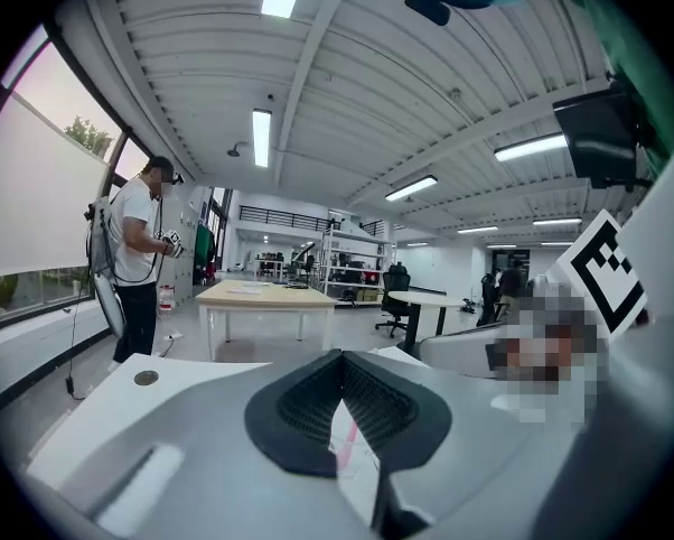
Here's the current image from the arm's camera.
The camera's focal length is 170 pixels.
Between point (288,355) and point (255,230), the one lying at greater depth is point (255,230).
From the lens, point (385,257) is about 4.25 m away.
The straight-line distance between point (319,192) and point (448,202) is 3.17 m.
